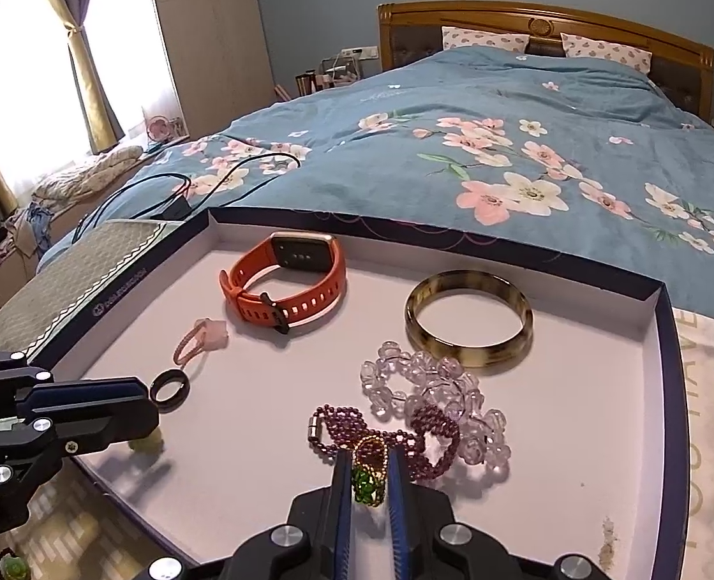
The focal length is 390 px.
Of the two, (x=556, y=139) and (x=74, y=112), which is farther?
(x=74, y=112)

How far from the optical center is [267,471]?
135 millimetres

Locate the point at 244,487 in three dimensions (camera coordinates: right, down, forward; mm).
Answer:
(-43, 73, 130)

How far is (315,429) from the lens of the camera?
146 millimetres

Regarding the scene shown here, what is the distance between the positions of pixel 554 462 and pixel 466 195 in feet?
1.132

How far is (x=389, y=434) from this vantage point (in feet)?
0.450

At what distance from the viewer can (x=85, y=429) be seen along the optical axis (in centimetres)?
10.9

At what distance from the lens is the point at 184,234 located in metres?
0.262

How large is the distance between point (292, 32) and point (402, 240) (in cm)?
278.1

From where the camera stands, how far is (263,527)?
116mm

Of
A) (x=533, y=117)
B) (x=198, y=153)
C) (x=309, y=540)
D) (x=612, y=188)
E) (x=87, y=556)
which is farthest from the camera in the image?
(x=198, y=153)

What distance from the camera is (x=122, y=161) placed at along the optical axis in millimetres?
1859

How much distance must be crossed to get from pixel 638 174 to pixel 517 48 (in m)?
1.341

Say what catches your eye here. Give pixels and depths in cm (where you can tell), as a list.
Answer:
- purple beads [431, 434]: 13.6 cm
- green ring [364, 485]

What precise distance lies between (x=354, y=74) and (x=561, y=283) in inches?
97.23

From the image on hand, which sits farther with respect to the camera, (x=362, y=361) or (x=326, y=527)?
(x=362, y=361)

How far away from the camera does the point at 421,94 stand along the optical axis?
885 millimetres

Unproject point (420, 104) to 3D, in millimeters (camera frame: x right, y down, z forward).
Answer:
(129, -398, 761)
